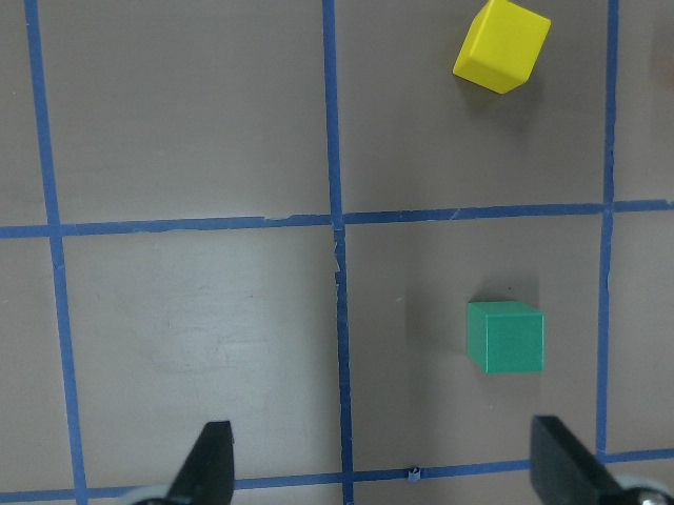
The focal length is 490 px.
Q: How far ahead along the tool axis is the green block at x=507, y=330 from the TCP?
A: I'd say 22.7 cm.
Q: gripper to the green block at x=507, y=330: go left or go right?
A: Easy: right.
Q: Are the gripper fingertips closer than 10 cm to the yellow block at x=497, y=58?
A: no
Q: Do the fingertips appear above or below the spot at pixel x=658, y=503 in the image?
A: The fingertips appear above the spot at pixel x=658, y=503 in the image.
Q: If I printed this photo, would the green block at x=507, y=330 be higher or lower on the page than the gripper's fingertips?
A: The green block at x=507, y=330 is higher in the photo.
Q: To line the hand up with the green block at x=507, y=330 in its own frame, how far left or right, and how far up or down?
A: Move 11.9 cm to the right and 2.9 cm down.
